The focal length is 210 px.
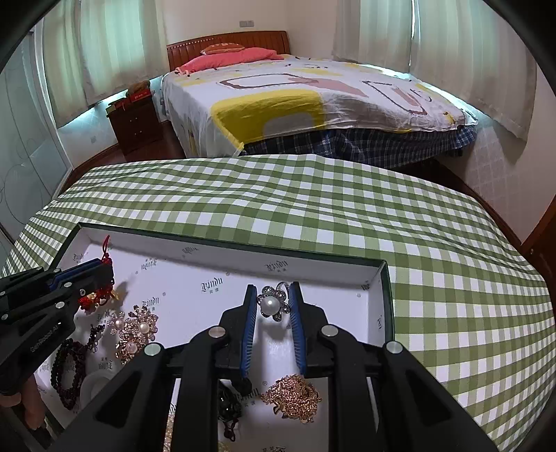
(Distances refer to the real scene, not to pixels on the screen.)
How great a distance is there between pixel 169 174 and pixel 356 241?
280mm

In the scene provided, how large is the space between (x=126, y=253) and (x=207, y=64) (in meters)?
1.867

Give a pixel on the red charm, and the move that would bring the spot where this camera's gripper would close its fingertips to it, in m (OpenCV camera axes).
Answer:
[104,259], offset (-0.143, -0.019, 0.010)

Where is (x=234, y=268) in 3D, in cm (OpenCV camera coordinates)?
(-3.0, 2.4, 17.0)

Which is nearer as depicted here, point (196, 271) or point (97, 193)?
point (196, 271)

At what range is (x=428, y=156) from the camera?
26.77 inches

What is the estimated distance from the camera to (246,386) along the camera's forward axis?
4.17 inches

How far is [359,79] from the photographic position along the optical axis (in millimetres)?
587

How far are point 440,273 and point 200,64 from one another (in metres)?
2.009

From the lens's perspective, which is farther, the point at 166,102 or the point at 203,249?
the point at 166,102

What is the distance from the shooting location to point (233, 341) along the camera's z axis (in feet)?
0.242

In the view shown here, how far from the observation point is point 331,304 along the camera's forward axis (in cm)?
15.0

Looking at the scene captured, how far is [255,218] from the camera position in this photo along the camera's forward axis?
0.645ft

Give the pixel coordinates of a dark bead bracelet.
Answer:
[68,376]

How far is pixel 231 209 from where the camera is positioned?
204 mm

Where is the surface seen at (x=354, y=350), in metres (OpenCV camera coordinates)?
(0.029, 0.038, 0.062)

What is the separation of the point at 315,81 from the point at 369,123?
186 mm

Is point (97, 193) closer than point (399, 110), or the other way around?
point (97, 193)

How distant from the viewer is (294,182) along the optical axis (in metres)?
0.281

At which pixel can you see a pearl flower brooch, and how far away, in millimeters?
(271, 305), 115 millimeters
